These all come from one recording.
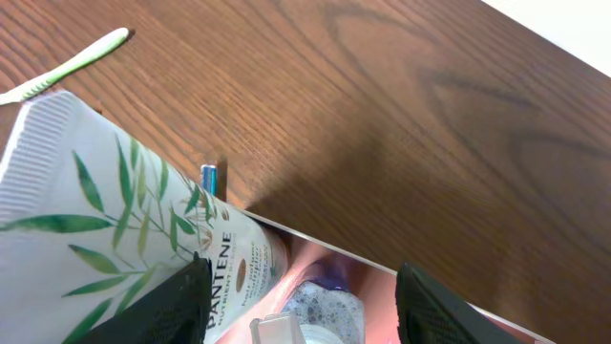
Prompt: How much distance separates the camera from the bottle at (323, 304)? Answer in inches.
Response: 5.8 inches

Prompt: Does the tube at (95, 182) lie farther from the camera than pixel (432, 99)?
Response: No

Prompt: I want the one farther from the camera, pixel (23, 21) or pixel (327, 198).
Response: Pixel (23, 21)

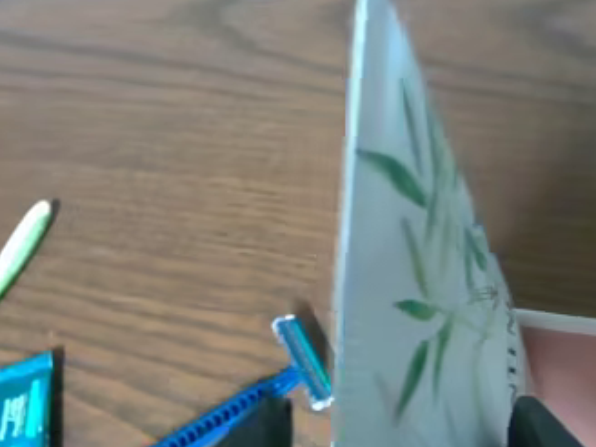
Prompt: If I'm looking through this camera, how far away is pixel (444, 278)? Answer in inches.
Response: 3.4 inches

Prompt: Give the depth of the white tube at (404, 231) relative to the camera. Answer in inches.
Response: 3.1 inches

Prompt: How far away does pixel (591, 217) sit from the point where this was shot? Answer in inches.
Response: 10.1 inches

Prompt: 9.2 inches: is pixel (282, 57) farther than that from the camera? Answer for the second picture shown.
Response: Yes

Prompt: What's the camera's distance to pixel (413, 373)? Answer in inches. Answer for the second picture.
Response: 3.0 inches

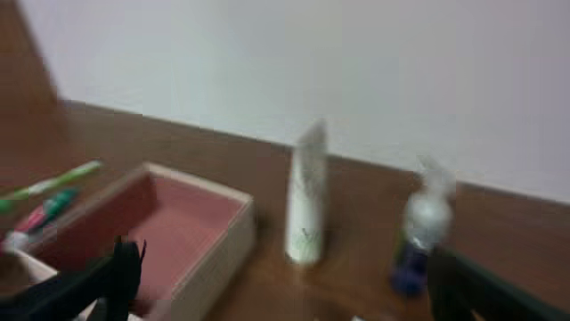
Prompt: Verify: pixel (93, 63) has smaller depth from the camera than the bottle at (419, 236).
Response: No

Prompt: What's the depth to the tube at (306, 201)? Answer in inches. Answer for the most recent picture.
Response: 12.5 inches

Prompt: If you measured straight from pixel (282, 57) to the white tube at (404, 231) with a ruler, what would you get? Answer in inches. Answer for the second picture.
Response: 11.3 inches

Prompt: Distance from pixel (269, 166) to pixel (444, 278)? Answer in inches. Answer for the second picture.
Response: 9.5 inches

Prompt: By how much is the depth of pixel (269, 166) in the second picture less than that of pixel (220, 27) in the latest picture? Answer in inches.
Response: 10.9 inches

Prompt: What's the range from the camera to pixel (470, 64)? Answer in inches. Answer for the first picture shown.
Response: 11.1 inches

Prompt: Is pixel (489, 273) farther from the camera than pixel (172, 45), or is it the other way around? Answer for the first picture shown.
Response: Pixel (172, 45)

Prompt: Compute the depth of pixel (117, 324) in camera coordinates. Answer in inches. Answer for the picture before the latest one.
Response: 12.3 inches

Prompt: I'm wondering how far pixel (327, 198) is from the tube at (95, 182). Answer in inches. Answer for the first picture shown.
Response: 8.1 inches

